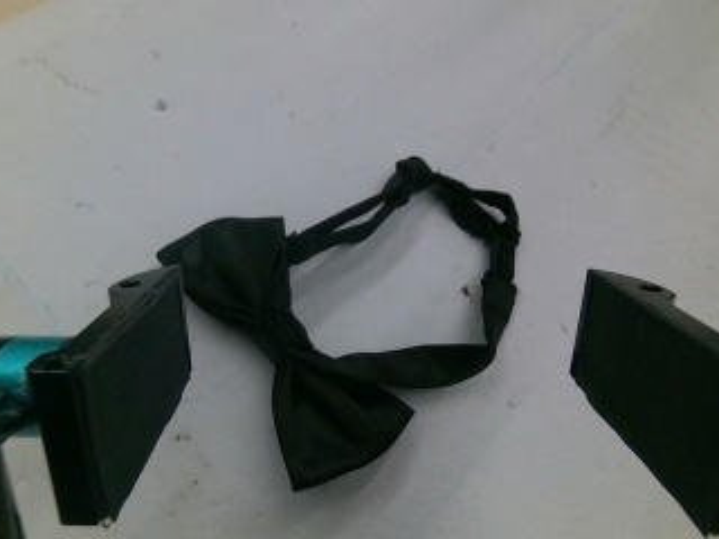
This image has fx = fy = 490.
Depth of the spot at [639, 468] from the viewer in inches? A rough figure will do. Number only. Answer: 7
Camera distance of the spot at [695, 37] in inches? A rough figure will do. Number only. Answer: 11
Is the spot at [111, 394] or the spot at [84, 212] the nearer one? Answer: spot at [111, 394]
How far off is the spot at [612, 75] from whoever took this picture in inches? A rough figure will do. Number only. Answer: 10
The spot at [261, 373] further away than the spot at [551, 162]? (Y/N) Answer: N
